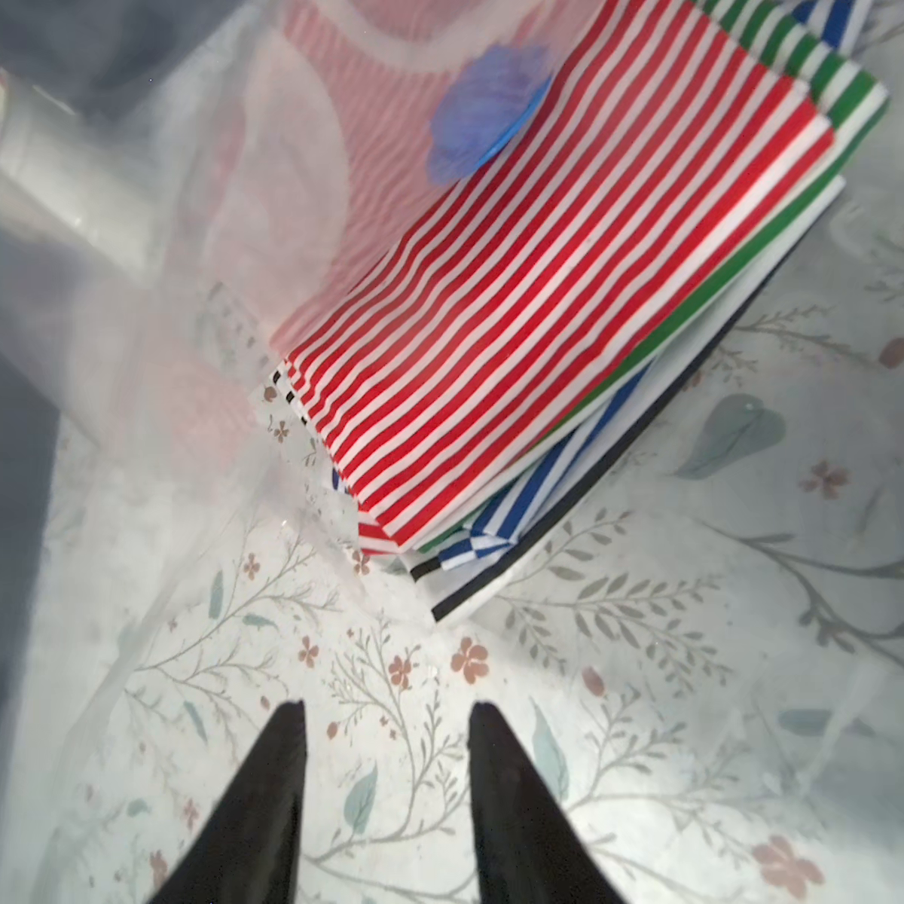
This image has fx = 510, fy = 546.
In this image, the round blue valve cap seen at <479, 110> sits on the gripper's right.
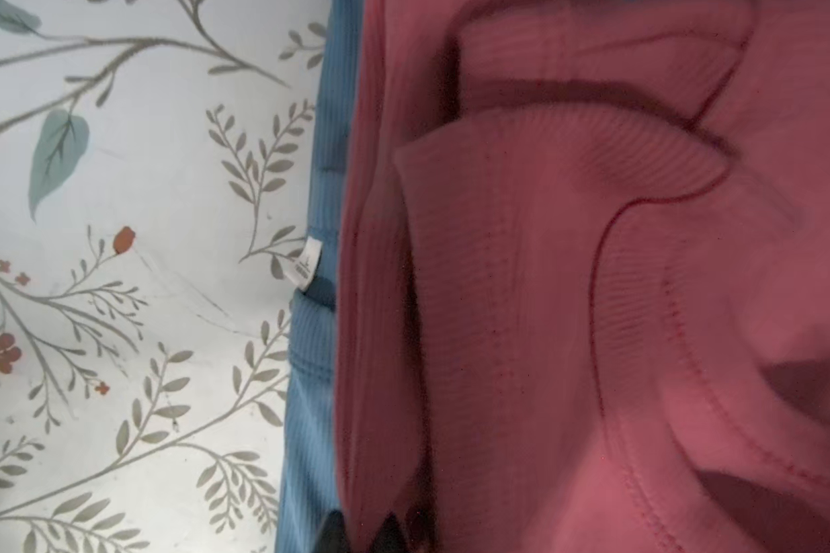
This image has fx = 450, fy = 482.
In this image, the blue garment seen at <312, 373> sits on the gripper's left.
